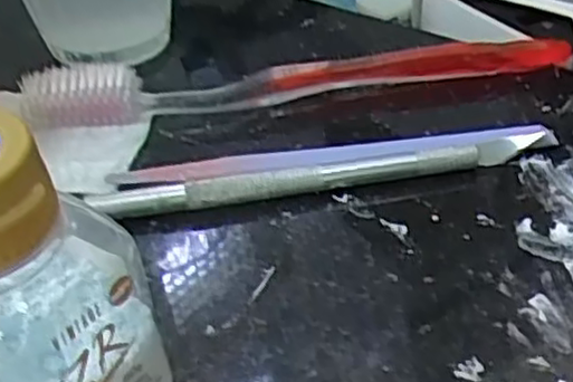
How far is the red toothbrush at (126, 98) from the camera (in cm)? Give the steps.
Edges: (20, 95), (561, 64)
True span across the view ≈ 18.8 cm
Span in the image = √((561 − 20)² + (95 − 64)²) = 542 px
Focal length ≈ 770 px
Depth = focal length × true span / span in the image = 770 × 18.8 / 542 = 26.7 cm
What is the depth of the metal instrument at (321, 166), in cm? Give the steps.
Edges: (86, 202), (553, 134)
True span across the view ≈ 14.1 cm
Span in the image = √((553 − 86)² + (202 − 134)²) = 472 px
Depth = focal length × true span / span in the image = 770 × 14.1 / 472 = 23.0 cm
